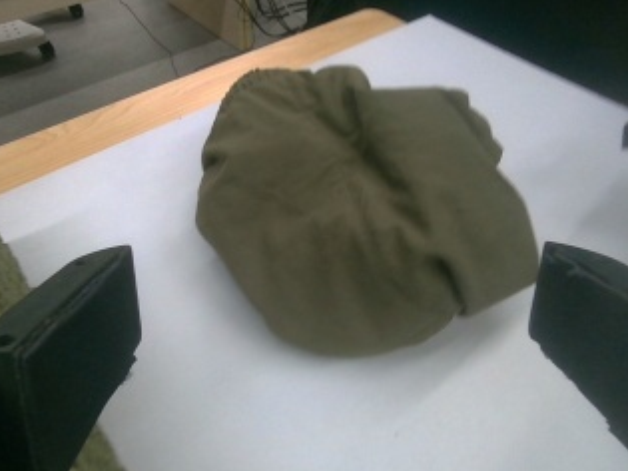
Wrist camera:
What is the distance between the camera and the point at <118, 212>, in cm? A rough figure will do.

Roughly 35 cm from the viewpoint.

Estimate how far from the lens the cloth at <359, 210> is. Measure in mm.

Close to 246 mm.

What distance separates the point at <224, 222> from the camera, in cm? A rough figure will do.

About 27 cm.

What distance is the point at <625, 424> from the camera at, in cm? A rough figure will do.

It's 7 cm away.

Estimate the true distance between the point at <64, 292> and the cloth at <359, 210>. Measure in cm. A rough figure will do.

Around 19 cm, point to point.

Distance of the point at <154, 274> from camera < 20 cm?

nope

